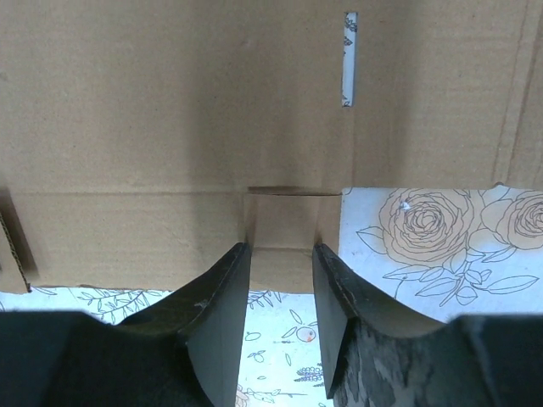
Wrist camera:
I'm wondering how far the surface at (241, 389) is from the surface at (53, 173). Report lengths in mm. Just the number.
138

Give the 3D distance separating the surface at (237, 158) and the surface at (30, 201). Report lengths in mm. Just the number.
90

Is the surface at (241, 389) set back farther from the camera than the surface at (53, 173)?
Yes

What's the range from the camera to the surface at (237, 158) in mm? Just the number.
141

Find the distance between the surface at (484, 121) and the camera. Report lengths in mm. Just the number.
125

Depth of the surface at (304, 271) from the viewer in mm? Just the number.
157

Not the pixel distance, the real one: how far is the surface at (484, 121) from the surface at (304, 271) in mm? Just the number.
89

